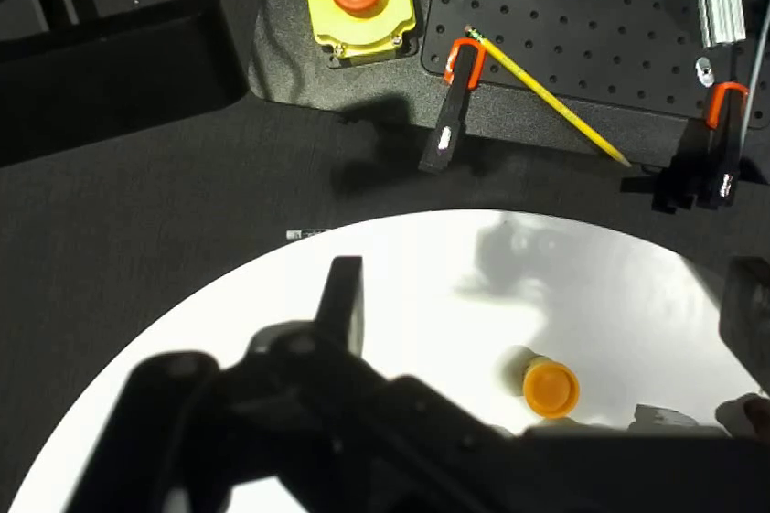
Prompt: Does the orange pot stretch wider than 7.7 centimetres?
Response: No

